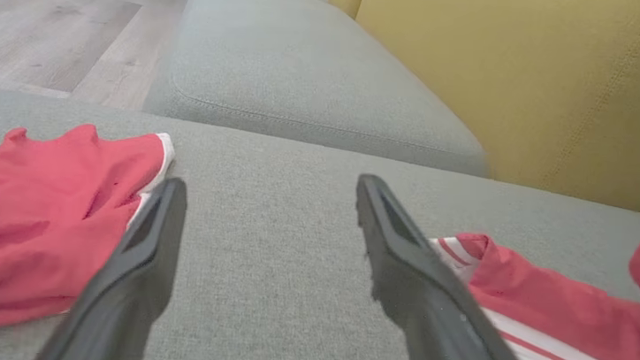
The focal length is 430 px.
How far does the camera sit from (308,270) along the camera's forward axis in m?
0.288

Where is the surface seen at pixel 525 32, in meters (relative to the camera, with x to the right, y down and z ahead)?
(0.361, -0.262, 0.788)

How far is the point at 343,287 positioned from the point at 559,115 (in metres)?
0.572

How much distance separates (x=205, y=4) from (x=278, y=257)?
0.892 meters

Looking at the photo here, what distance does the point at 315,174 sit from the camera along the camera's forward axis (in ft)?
1.335

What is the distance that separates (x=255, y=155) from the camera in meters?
0.408

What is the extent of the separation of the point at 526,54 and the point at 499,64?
0.203 ft

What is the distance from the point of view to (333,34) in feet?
3.357

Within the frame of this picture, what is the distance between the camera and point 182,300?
0.777ft

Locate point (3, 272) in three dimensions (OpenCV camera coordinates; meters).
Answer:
(-0.144, 0.043, 0.182)

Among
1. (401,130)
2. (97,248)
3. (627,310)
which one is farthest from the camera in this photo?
(401,130)

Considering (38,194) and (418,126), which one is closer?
(38,194)

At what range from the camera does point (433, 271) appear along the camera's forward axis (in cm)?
7.9

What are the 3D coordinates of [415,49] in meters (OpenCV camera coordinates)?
(0.248, -0.339, 1.140)

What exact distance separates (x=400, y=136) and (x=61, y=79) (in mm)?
1057

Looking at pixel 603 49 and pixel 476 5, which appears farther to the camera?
pixel 476 5

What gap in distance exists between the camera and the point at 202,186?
330 mm

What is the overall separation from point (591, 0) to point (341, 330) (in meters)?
0.687

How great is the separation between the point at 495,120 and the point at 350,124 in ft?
1.048

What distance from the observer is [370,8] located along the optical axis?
1489mm

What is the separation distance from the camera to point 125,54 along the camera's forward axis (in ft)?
4.918

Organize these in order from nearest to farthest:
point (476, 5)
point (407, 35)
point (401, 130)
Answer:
point (401, 130)
point (476, 5)
point (407, 35)

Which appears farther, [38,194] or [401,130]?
[401,130]
